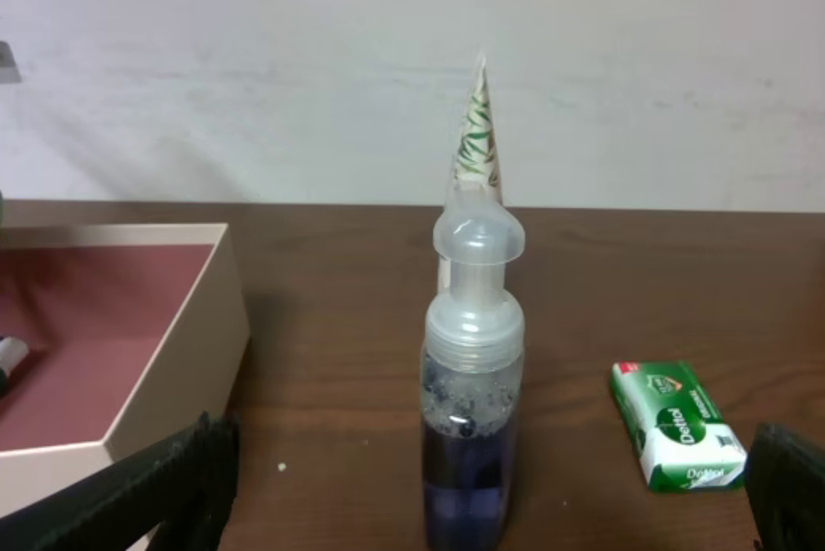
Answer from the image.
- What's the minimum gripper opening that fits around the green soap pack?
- About 0.055 m
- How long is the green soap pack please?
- About 0.084 m
